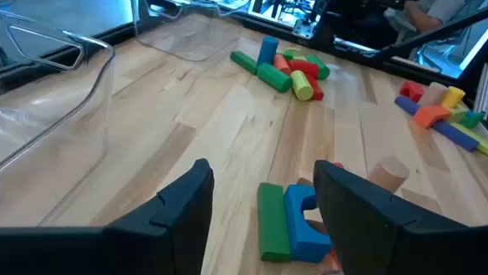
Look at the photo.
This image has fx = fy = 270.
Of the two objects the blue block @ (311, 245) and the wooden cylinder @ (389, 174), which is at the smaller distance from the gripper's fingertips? blue block
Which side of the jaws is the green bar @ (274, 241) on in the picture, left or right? right
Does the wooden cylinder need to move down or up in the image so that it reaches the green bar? down
